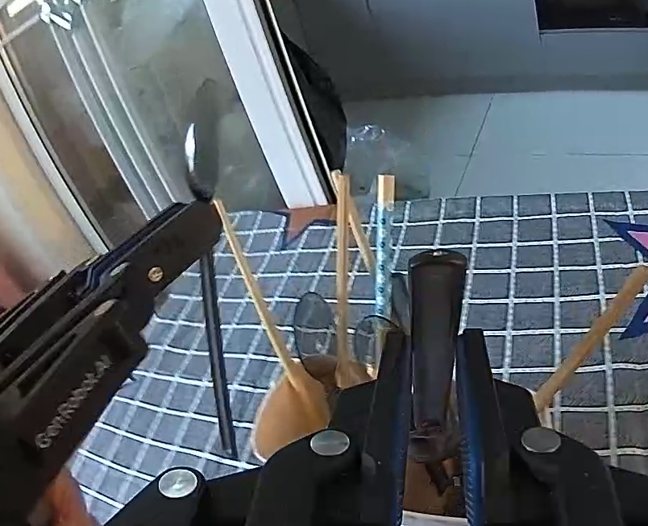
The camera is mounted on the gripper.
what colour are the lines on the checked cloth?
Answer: the lines are white.
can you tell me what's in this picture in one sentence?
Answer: black gripper jaws are in front of a bunch of spoons and wooden sticks standing upright on a grey checked cloth, with a sliding door and a tiled floor behind.
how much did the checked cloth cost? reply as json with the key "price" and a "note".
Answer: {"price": null, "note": "can't tell the price of the cloth from a photo"}
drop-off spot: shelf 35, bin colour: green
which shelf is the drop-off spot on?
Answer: shelf 35
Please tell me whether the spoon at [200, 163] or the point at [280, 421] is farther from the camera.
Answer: the point at [280, 421]
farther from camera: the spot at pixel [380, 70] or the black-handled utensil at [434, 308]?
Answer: the spot at pixel [380, 70]
